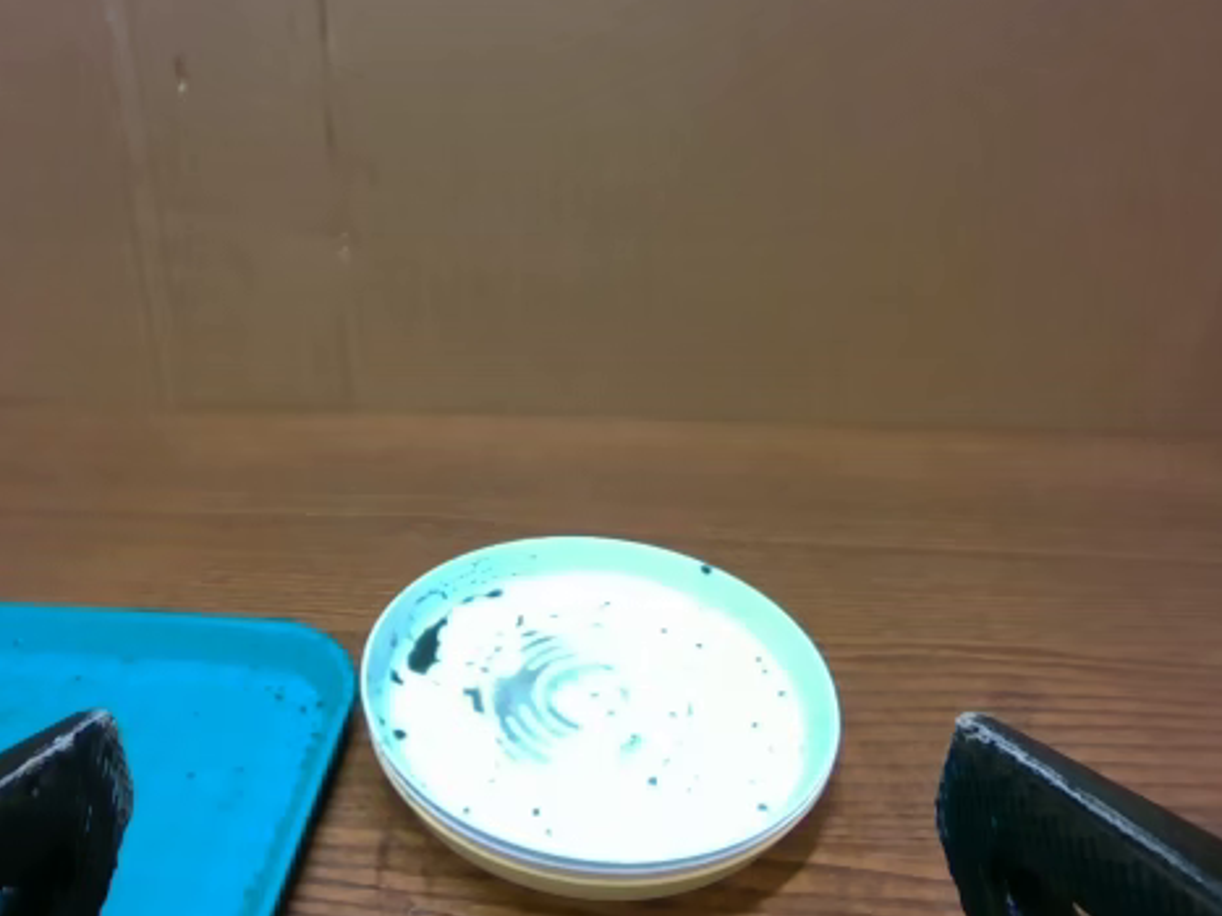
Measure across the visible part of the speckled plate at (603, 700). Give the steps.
Physical size ~ 18.0 cm
Edges: (365, 707), (836, 707)
Apparent size = 836 - 365 = 471 px
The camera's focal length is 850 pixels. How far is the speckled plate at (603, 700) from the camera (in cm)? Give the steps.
Depth = focal length * physical size / apparent size = 850 * 18.0 / 471 = 32.5 cm
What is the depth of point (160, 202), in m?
0.58
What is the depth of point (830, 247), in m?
0.57
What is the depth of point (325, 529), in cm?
48.7
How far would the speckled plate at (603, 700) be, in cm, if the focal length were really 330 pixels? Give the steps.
Depth = focal length * physical size / apparent size = 330 * 18.0 / 471 = 12.6 cm
